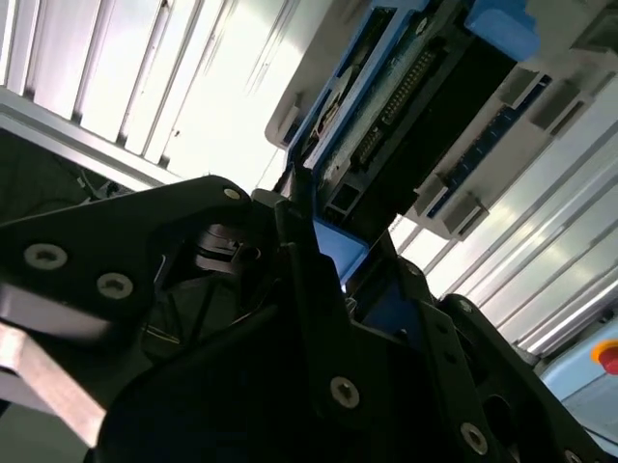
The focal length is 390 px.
Query: Work out how far the point at x=424, y=28 is from the point at x=374, y=159. I need it in millimetres. A rough figure will do.
Result: 39
Query: What's the camera's distance to the point at x=185, y=102 in millimetres? A rough figure will do.
Result: 319
Query: Estimate how far the point at x=185, y=102 lies from the point at x=505, y=105 in the physical scene. I need it in millimetres. A rough figure will do.
Result: 259
Query: From the viewpoint of this shot, is the point at x=505, y=105 under 450 mm away? Yes or no?
Result: Yes.
Query: the point at x=355, y=108 further from lens than the point at x=424, y=28
Yes or no?
Result: Yes.
